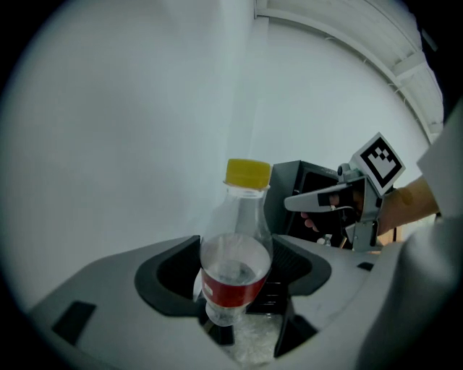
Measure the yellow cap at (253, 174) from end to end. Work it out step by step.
Real size ≈ 2.7 cm
Opposite edges: (227, 170), (269, 177)
Size in pixels = √((269 − 227)² + (177 − 170)²) = 43 px
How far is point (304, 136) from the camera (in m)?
0.636
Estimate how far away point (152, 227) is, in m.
0.198
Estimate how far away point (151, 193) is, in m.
0.189
